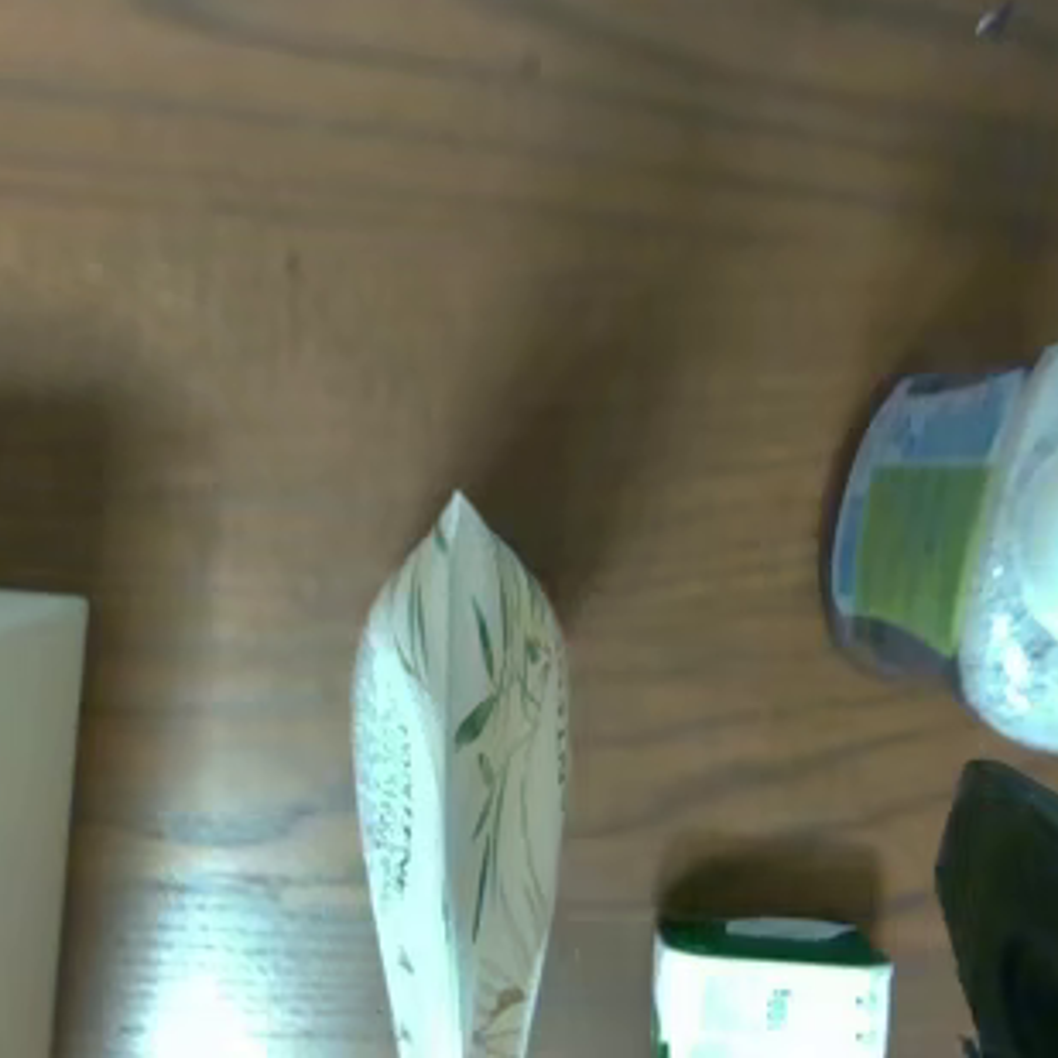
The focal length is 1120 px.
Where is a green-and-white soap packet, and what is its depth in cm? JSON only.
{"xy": [768, 984], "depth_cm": 27.3}
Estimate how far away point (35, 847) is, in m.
0.28
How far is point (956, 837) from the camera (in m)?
0.09
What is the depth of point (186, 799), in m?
0.31
